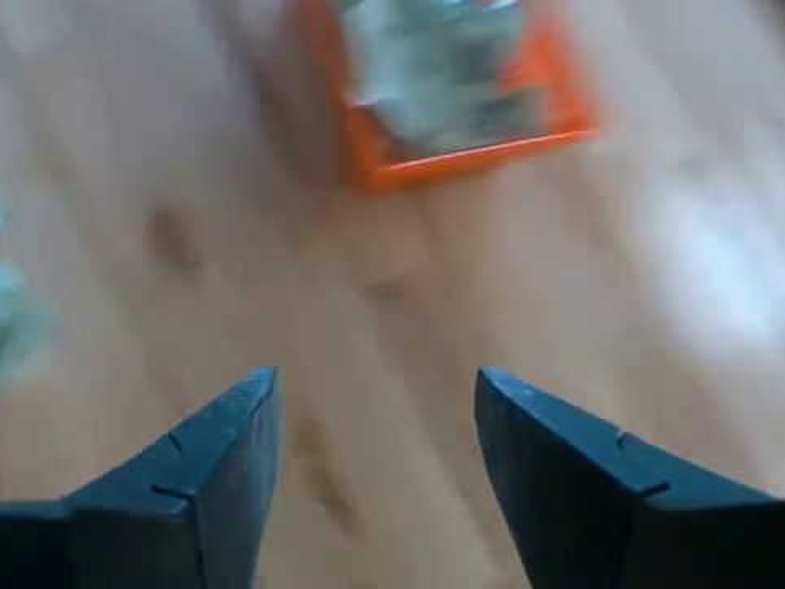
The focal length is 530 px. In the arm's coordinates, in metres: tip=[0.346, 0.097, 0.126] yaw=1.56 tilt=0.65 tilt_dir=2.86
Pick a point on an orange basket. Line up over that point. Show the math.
Orange basket: at (542, 66)
Going straight down, the gripper lands at: (296, 415)
Error right in the image ≈ 0.108 m
Error up in the image ≈ 0.161 m
Image right, in the arm's axes = (cos(yaw), sin(yaw)) = (cos(1.56), sin(1.56)) = (0.011, 1.000)
Image up, in the arm's axes = (-sin(yaw), cos(yaw)) = (-1.000, 0.011)
Move = error right × image right + error up × image up = 0.108 × (0.011, 1.000) + 0.161 × (-1.000, 0.011) = (-0.160, 0.110) m
New position = tip + move = (0.346, 0.097) + (-0.160, 0.110) = (0.186, 0.207) m
Length of the move = √((-0.160)² + 0.110²) = 0.194 m
Lined up already (within 0.02 m)? 0.194 ≥ 0.02, so no
